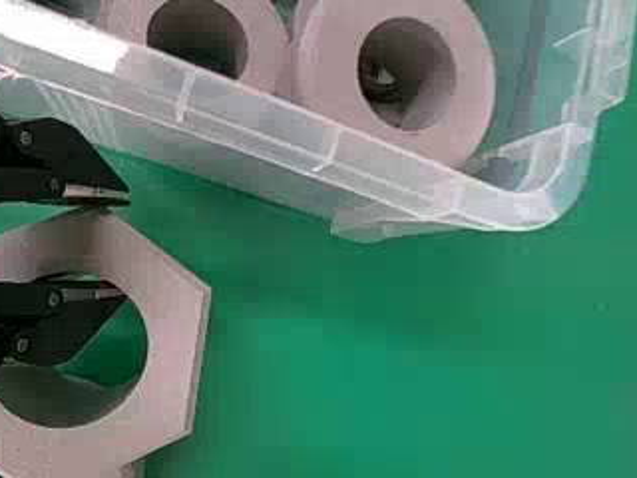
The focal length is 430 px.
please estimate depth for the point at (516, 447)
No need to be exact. 32 cm
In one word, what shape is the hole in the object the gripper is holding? Round
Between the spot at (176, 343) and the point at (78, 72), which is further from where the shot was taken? the spot at (176, 343)
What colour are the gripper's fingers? Mostly black
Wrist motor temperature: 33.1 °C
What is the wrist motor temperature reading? 33.1 °C
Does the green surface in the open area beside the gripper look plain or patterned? It looks plain, with no clear pattern.
